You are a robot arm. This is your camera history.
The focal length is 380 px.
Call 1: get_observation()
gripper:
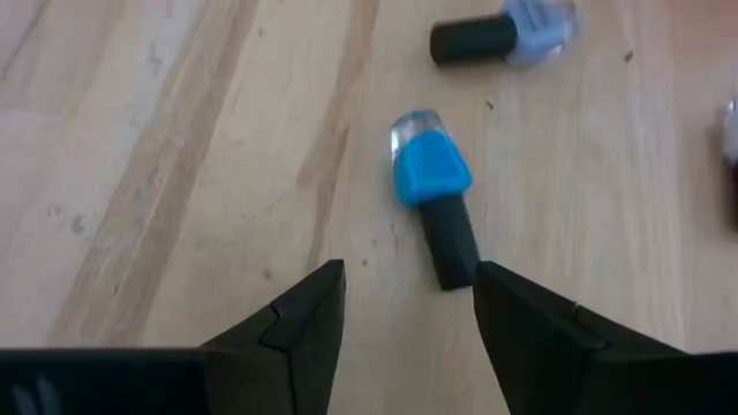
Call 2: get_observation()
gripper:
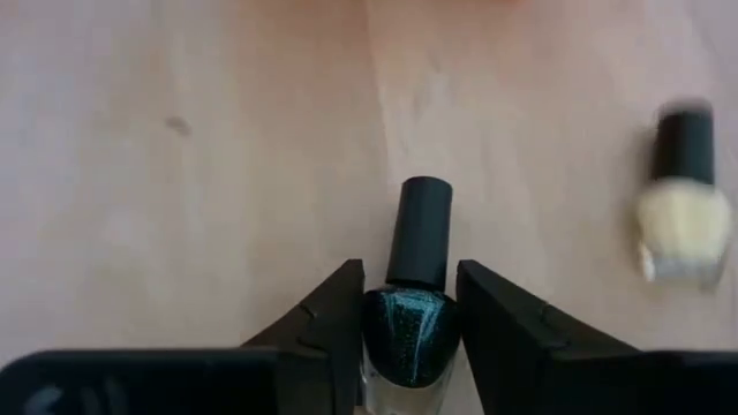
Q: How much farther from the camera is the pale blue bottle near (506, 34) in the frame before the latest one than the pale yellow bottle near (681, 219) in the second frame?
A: 1.5 inches
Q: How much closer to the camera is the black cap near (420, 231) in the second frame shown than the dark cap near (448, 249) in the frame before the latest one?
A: 1.2 inches
